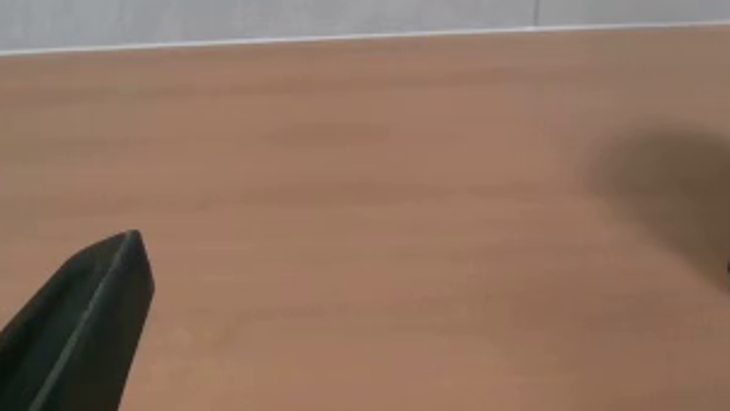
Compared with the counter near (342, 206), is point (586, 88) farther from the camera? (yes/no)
Yes.

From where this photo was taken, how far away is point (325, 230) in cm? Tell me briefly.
Approximately 59 cm.

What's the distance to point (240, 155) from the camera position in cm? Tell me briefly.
Around 69 cm.

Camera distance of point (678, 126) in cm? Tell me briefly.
Estimated at 71 cm.

